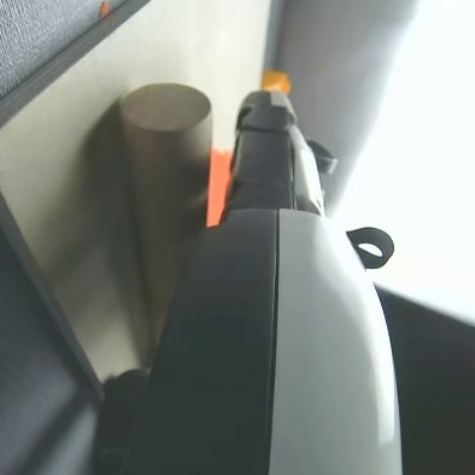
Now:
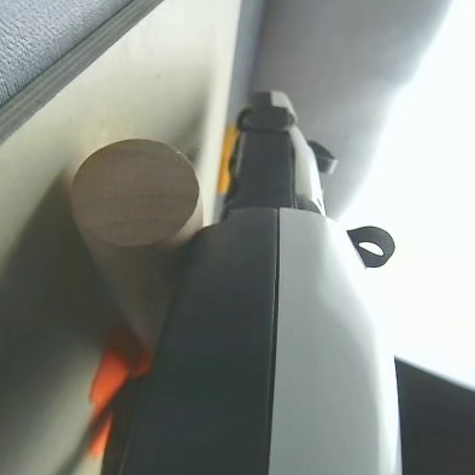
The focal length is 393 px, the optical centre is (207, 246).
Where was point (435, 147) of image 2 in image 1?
[437, 82]
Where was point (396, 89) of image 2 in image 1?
[399, 32]
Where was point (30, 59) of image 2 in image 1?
out of view
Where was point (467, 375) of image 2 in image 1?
out of view
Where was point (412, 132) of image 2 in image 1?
[416, 69]
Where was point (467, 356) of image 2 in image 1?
out of view
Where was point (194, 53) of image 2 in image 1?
out of view
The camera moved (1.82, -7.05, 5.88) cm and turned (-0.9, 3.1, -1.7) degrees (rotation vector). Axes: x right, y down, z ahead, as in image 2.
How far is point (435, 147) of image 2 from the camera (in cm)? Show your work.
Same point in image 1: (437, 82)
Lens distortion: too large to triangulate
Depth by eye: about 28.9 cm
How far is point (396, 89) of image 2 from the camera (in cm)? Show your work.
Same point in image 1: (399, 32)
Lens distortion: too large to triangulate
Depth by eye: about 26.0 cm
